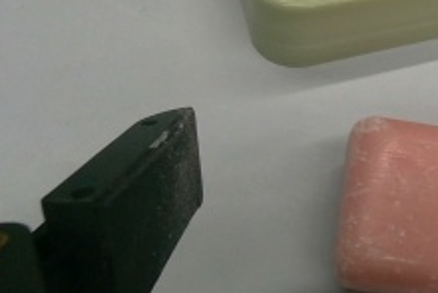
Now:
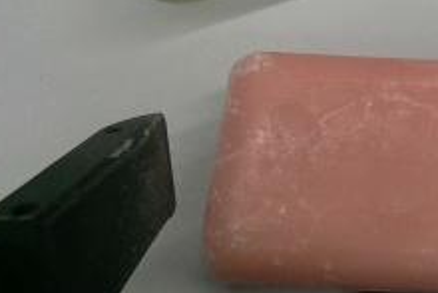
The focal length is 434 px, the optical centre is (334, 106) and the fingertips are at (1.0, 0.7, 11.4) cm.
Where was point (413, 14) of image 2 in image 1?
out of view
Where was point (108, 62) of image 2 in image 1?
[235, 109]
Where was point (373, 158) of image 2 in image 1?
out of view
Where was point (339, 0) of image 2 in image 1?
[416, 79]
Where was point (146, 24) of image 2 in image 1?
[263, 81]
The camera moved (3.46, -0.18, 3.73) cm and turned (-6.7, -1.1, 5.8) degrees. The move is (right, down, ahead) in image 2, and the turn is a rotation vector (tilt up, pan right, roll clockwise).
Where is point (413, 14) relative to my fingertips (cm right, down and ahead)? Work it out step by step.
In image 1: out of view, so can't triangulate
Depth by eye ≈ 14.4 cm
Right of the camera = (x − centre x) × depth / focal length = (413 − 334) × 14.4 / 434 = 2.6 cm
Down from the camera = (y − centre y) × depth / focal length = (14 − 106) × 14.4 / 434 = -3.1 cm
From the fingertips = (right, down, depth) − fingertips = (2.6, -3.1, 14.4) − (1.0, 0.7, 11.4) = (1.6, -3.8, 3.0) cm
Between the fingers? no
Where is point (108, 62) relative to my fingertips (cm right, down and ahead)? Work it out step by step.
In image 1: (235, 109)
Lens distortion: small
Corrected for the turn = (235, 109) rotated by (6.7, 1.1, -5.8) degrees = (242, 68)
Disparity in x = 242 − 108 = 134 px
Pixels from centre = 242 − 334 = -92 px
Depth = (focal length × move right − pixels from centre × move ahead) / disparity = (434 × 3.46 − (-92) × 3.73) / 134 = (1501.64 − (-343.16)) / 134 = 1844.8 / 134 = 13.8 cm
Right of the camera = (x − centre x) × depth / focal length = (108 − 334) × 13.8 / 434 = -7.2 cm
Down from the camera = (y − centre y) × depth / focal length = (62 − 106) × 13.8 / 434 = -1.4 cm
From the fingertips = (right, down, depth) − fingertips = (-7.2, -1.4, 13.8) − (1.0, 0.7, 11.4) = (-8.2, -2.1, 2.4) cm
Between the fingers? no
